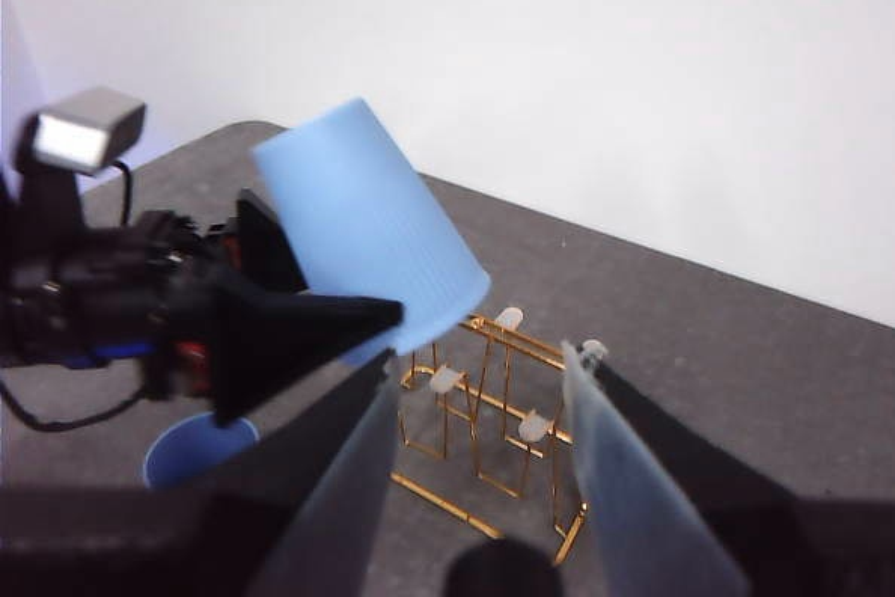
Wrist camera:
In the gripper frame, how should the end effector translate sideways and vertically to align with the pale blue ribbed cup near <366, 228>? 6.2 centimeters left and 4.7 centimeters down.
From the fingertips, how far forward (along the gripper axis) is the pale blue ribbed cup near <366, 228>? 19.9 centimeters.
